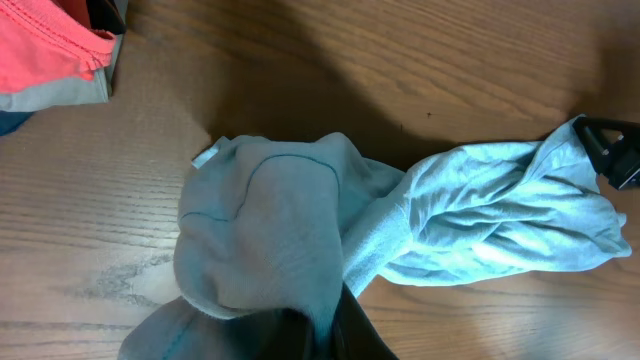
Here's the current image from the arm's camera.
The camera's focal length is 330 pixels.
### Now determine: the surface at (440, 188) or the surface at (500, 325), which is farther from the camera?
surface at (500, 325)

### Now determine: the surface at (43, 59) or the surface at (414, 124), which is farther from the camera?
surface at (414, 124)

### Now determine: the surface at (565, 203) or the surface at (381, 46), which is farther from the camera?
surface at (565, 203)

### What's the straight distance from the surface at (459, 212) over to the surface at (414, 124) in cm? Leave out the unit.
12

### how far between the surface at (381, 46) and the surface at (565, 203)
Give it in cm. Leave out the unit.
32

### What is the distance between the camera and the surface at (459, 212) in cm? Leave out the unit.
38

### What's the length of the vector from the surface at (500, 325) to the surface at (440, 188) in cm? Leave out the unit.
26

